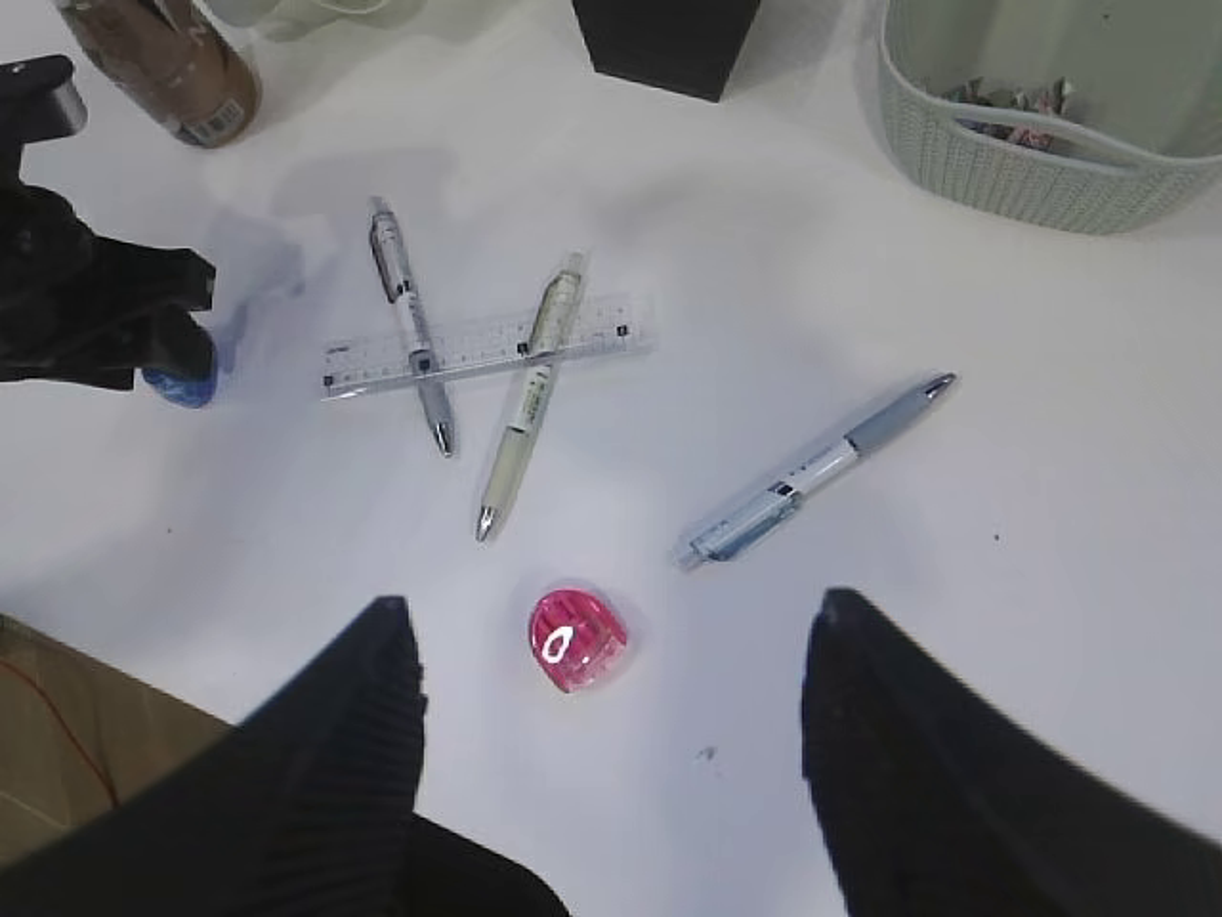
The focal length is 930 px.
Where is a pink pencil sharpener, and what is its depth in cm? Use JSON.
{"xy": [575, 639], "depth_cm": 40.4}
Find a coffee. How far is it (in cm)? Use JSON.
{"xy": [168, 69], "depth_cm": 47.6}
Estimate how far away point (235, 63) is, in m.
0.51
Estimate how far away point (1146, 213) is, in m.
0.39
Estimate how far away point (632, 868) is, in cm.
39.4
